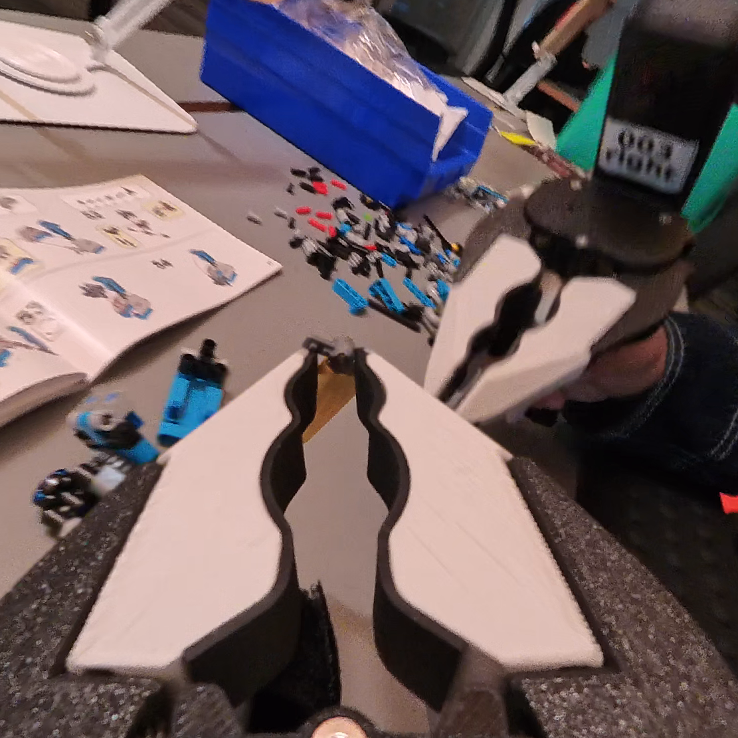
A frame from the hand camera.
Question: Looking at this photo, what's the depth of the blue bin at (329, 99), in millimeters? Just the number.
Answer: 551

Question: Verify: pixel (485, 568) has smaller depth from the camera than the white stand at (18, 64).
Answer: yes

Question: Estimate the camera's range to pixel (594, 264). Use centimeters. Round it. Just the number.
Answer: 24

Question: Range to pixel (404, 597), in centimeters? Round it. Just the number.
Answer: 7

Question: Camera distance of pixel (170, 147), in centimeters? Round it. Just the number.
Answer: 46

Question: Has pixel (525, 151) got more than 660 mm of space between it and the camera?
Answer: yes

